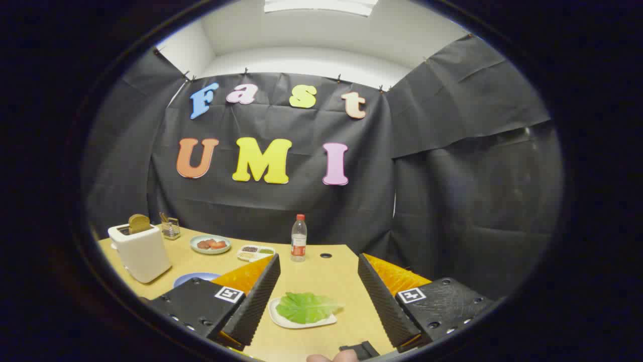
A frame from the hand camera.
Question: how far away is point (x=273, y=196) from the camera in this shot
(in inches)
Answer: 37.4 inches from the camera.

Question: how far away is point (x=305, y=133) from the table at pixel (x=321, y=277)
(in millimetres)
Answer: 947 millimetres or so.

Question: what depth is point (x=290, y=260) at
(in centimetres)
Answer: Roughly 57.1 centimetres.

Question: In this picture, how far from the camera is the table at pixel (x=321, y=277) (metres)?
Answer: It's 0.444 metres away.

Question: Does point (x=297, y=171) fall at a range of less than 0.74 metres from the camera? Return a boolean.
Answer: false

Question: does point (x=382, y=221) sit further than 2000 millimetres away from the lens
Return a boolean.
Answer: false

